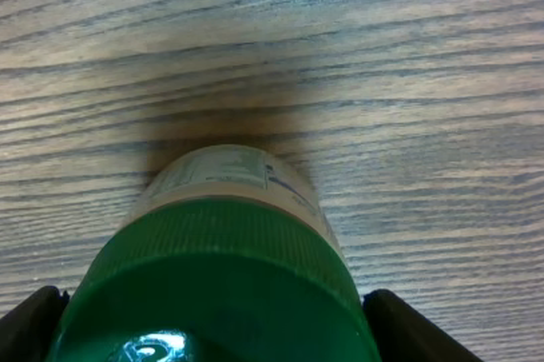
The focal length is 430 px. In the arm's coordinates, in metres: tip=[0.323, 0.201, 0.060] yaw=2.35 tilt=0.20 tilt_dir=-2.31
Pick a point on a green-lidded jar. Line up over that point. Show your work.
Green-lidded jar: at (213, 309)
Spot straight below the gripper: (227, 312)
Error right in the picture ≈ -0.002 m
Error up in the picture ≈ 0.015 m
Picture right, in the arm's axes = (cos(yaw), sin(yaw)) = (cos(2.35), sin(2.35)) = (-0.703, 0.711)
Picture up, in the arm's axes = (-sin(yaw), cos(yaw)) = (-0.711, -0.703)
Move = error right · picture right + error up · picture up = -0.002 · (-0.703, 0.711) + 0.015 · (-0.711, -0.703) = (-0.009, -0.012) m
Target = tip + move = (0.323, 0.201) + (-0.009, -0.012) = (0.314, 0.189) m
Length of the move = √((-0.009)² + (-0.012)²) = 0.015 m
Lined up to begin with (within 0.02 m)? 0.015 < 0.02, so yes
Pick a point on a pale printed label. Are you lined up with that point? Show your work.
Pale printed label: at (225, 170)
Spot straight below the gripper: (227, 312)
Error right in the picture ≈ -0.002 m
Error up in the picture ≈ 0.024 m
Picture right, in the arm's axes = (cos(yaw), sin(yaw)) = (cos(2.35), sin(2.35)) = (-0.703, 0.711)
Picture up, in the arm's axes = (-sin(yaw), cos(yaw)) = (-0.711, -0.703)
Move = error right · picture right + error up · picture up = -0.002 · (-0.703, 0.711) + 0.024 · (-0.711, -0.703) = (-0.016, -0.018) m
Target = tip + move = (0.323, 0.201) + (-0.016, -0.018) = (0.307, 0.183) m
Length of the move = √((-0.016)² + (-0.018)²) = 0.024 m
Lined up (within 0.02 m)? 0.024 ≥ 0.02, so no
